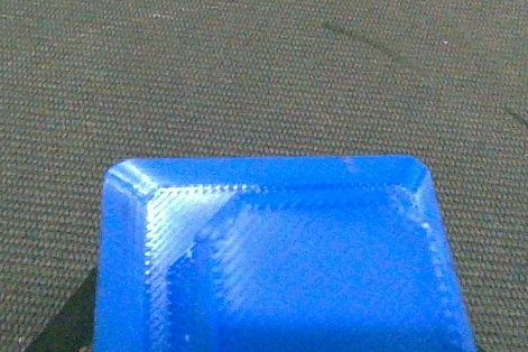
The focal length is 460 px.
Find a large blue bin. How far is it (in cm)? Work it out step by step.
Location: (271, 284)
Edge pixels: (99, 283), (457, 283)
Apparent span = 457 - 99 = 358 px
Physical span: about 4.9 cm
Depth = focal length * physical span / apparent span = 460 * 4.9 / 358 = 6.3 cm
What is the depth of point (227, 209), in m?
0.063
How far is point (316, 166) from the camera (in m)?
0.068
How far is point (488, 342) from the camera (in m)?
0.115
